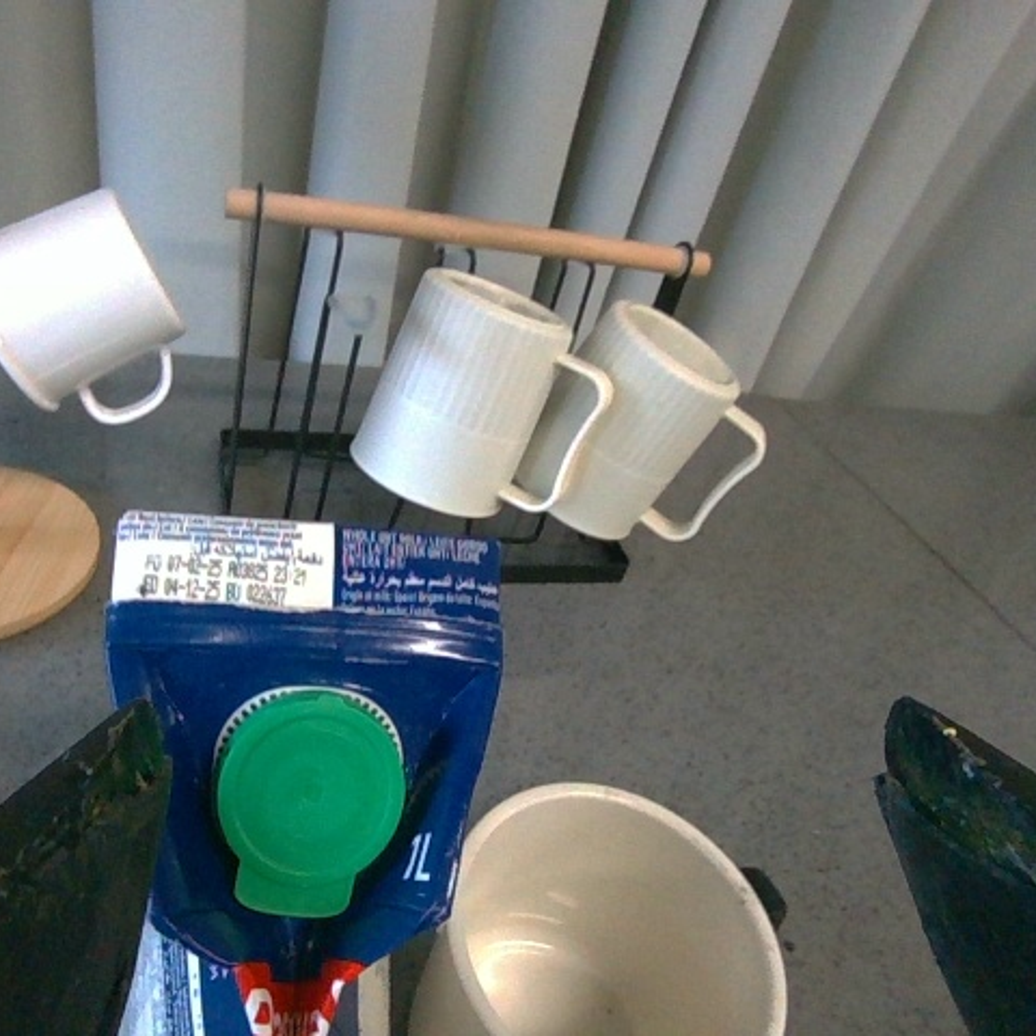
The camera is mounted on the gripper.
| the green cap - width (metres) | 0.029 |
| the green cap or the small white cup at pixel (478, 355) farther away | small white cup |
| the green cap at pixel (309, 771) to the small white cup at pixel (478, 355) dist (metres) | 0.269 |
